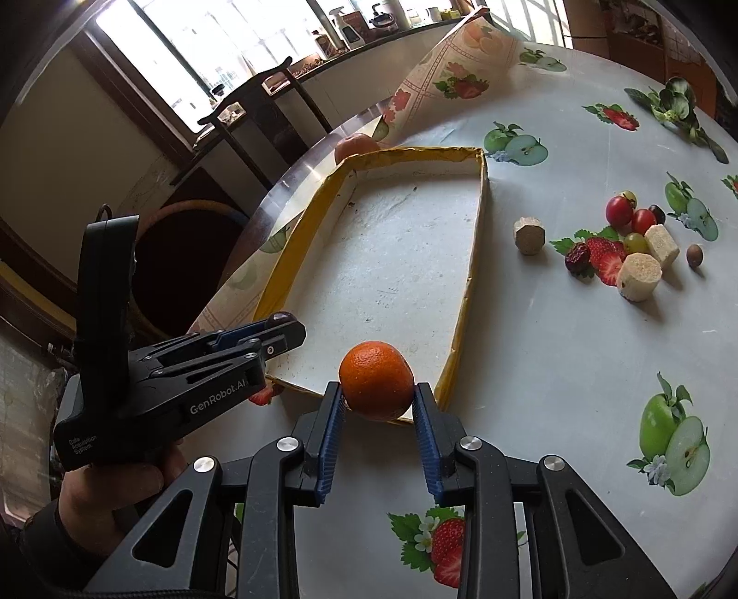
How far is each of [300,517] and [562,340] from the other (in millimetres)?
257

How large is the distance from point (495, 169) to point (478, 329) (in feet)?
0.70

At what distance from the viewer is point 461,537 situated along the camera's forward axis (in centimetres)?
14.2

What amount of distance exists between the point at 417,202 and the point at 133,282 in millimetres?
1443

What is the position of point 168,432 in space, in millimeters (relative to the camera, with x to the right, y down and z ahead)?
(-89, 49, 90)

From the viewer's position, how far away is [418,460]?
0.18 meters

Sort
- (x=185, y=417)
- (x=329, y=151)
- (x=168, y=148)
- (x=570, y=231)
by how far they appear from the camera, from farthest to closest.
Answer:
(x=168, y=148) > (x=329, y=151) > (x=570, y=231) > (x=185, y=417)

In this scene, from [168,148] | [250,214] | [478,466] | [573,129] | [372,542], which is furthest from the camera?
[250,214]

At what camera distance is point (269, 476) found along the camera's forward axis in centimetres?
6.1

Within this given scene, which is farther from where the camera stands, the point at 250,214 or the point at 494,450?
the point at 250,214

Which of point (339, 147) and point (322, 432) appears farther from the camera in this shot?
point (339, 147)

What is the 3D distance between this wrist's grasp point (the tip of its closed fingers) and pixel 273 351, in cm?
8.4

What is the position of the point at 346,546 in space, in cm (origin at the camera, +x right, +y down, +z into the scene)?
(-2.4, 17.9, 16.8)

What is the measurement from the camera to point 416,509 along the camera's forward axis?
165 mm

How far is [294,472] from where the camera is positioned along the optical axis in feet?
0.22

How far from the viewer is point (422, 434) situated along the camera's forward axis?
3.57 inches

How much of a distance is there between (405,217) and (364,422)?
220 mm

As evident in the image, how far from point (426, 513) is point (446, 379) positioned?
0.10 m

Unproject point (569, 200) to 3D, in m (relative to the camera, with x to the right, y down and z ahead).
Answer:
(0.205, -0.125, 0.232)

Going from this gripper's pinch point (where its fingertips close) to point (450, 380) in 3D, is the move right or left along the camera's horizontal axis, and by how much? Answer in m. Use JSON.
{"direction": "right", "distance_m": 0.046}

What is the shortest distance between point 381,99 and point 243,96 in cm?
66.9

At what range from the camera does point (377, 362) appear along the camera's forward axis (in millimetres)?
109

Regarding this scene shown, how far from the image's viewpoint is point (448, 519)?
15.2 centimetres

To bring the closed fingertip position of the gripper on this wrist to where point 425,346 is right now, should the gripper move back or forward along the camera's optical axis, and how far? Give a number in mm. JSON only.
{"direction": "forward", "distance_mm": 94}

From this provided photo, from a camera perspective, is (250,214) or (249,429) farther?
(250,214)

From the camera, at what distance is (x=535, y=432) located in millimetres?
160

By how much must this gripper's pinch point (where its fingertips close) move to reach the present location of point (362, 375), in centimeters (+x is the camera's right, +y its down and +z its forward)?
(-0.7, -1.4, -2.3)
